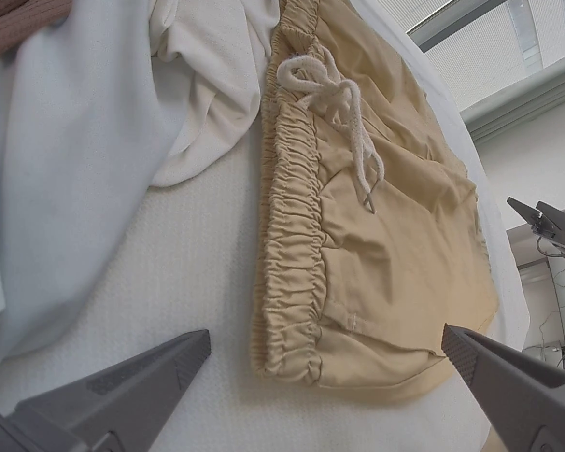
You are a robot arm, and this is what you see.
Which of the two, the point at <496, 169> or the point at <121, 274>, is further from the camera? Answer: the point at <496, 169>
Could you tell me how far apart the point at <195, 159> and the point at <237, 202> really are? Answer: 2.8 centimetres
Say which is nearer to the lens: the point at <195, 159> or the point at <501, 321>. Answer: the point at <195, 159>
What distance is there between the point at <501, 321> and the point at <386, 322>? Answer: 44.5 centimetres
